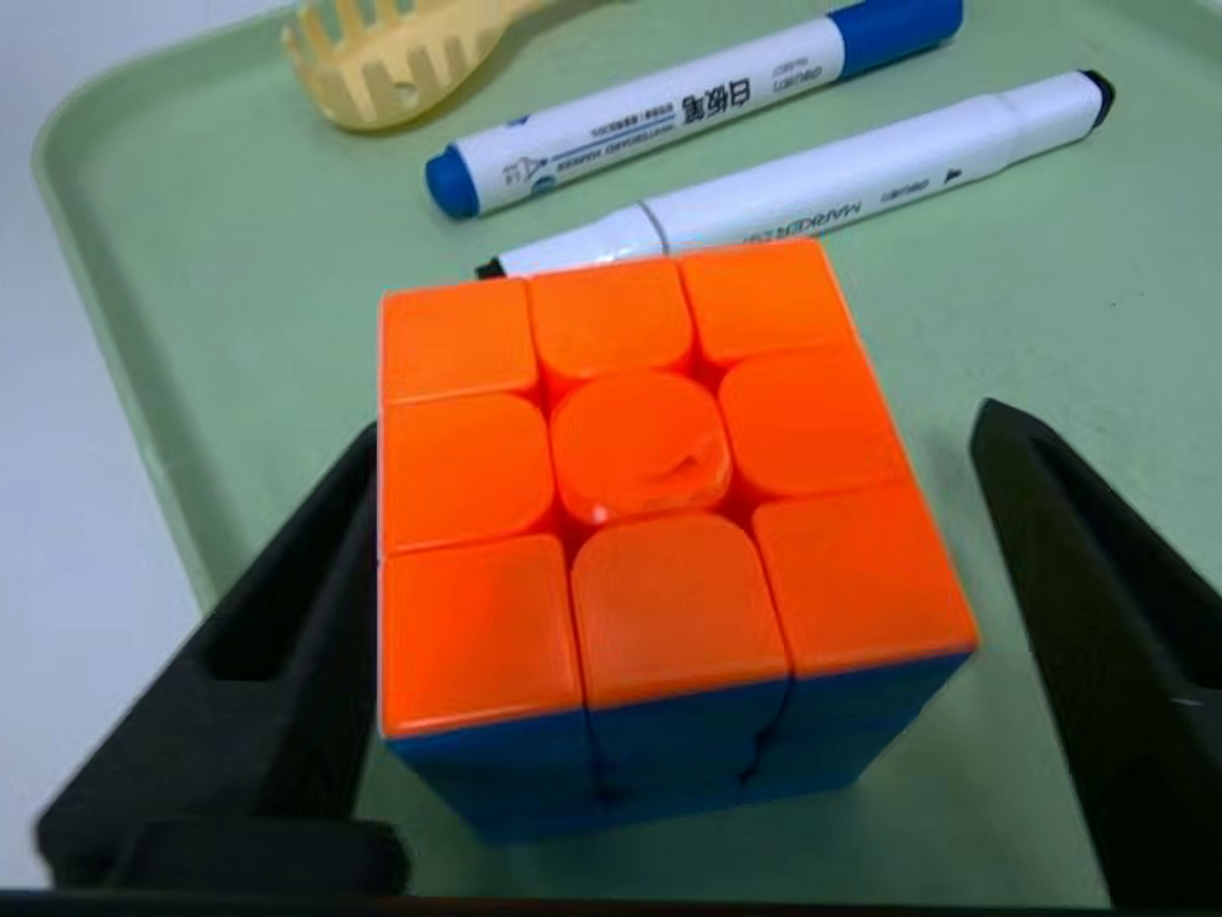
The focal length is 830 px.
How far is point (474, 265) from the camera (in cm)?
18.2
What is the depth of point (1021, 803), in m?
0.12
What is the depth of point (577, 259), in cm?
16.1
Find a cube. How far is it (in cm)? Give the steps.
Location: (634, 508)
Opposite edges: (379, 578), (924, 504)
Apparent size = √((924 − 379)² + (578 − 504)²) = 550 px
Actual size ≈ 5.4 cm
Depth = focal length × actual size ÷ apparent size = 830 × 5.4 ÷ 550 = 8.1 cm
